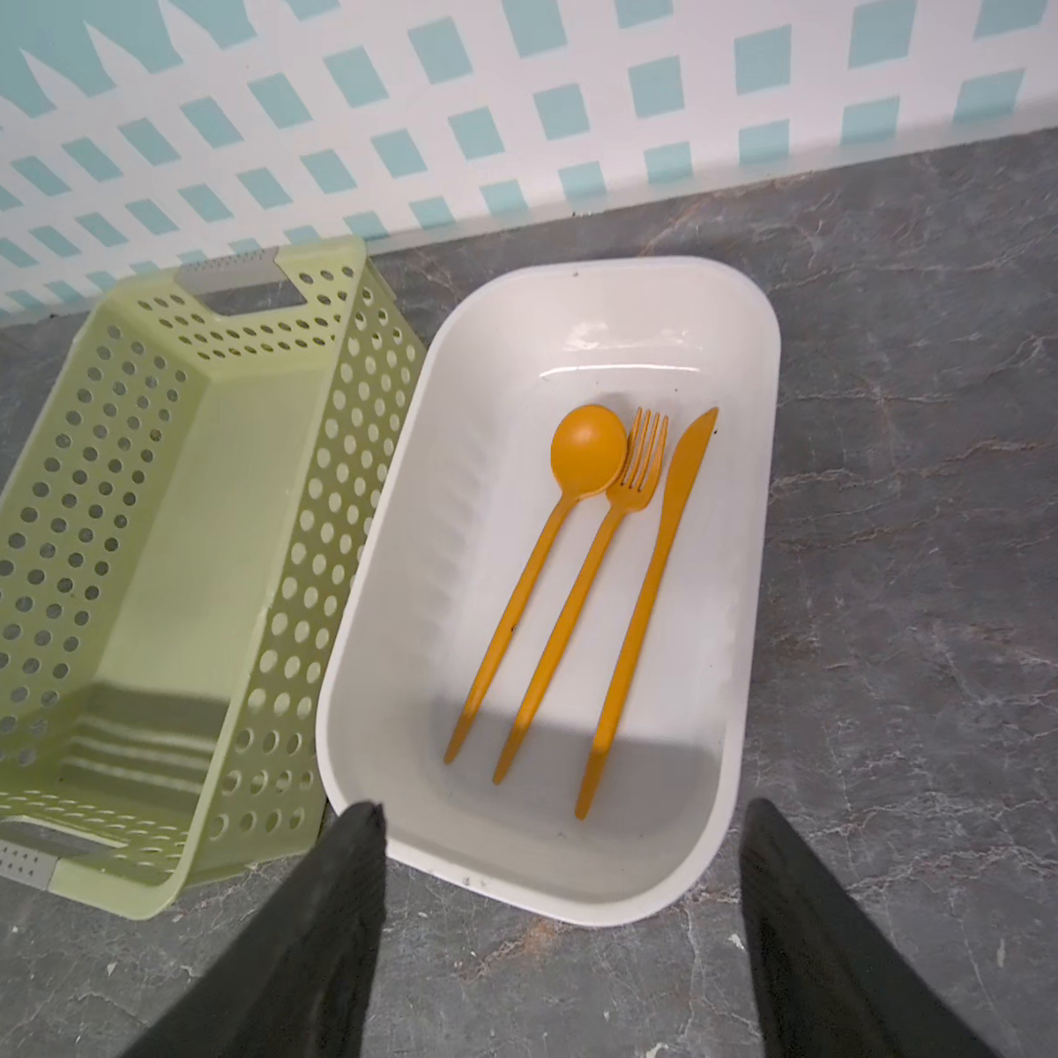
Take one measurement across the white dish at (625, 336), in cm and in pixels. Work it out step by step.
Physical size ≈ 24.6 cm
Edges: (511, 903), (580, 264)
Apparent size = √((580 - 511)² + (903 - 264)²) = 643 px
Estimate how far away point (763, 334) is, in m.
0.236
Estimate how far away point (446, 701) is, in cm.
28.7
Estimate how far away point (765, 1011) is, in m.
0.083
